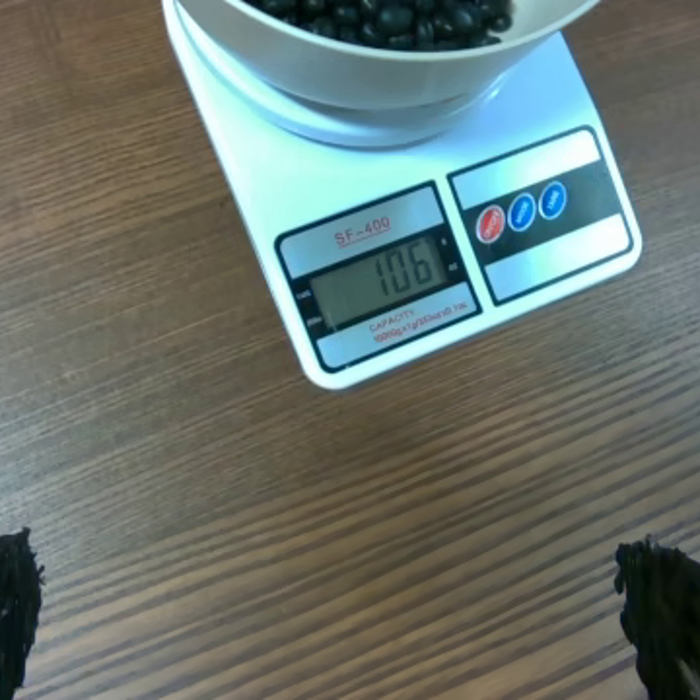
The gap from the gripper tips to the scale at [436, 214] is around one hundred seventy-seven millimetres.
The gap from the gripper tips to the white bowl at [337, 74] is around one hundred thirty-seven millimetres.
